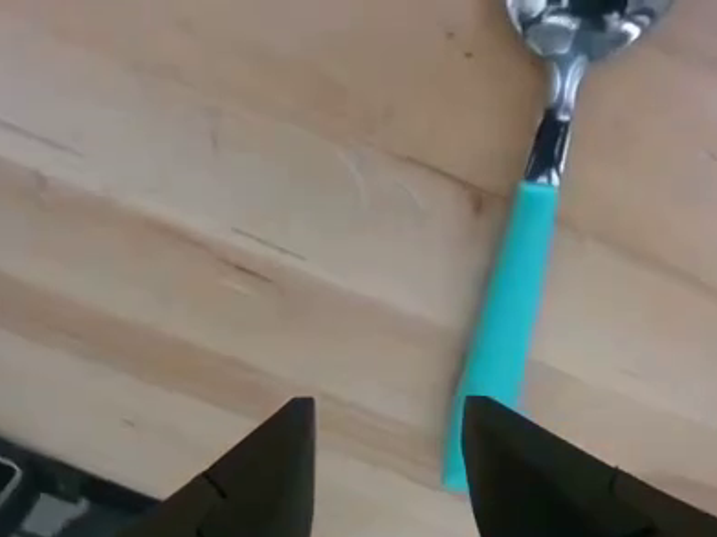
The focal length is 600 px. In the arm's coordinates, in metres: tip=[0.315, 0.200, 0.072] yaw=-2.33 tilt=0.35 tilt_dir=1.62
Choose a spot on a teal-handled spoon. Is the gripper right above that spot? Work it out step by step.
Teal-handled spoon: at (514, 312)
Spot straight below the gripper: (448, 238)
Offset right in the picture ~ 0.021 m
Offset up in the picture ~ -0.020 m
Picture right, in the arm's axes = (cos(yaw), sin(yaw)) = (cos(-2.33), sin(-2.33)) = (-0.688, -0.725)
Picture up, in the arm's axes = (-sin(yaw), cos(yaw)) = (0.725, -0.688)
Move = offset right * picture right + offset up * picture up = 0.021 * (-0.688, -0.725) + (-0.020) * (0.725, -0.688) = (-0.029, -0.001) m
Target = tip + move = (0.315, 0.200) + (-0.029, -0.001) = (0.286, 0.199) m
Distance to move = sqrt((-0.029)**2 + (-0.001)**2) = 0.029 m
Lined up (within 0.02 m)? 0.029 >= 0.02, so no
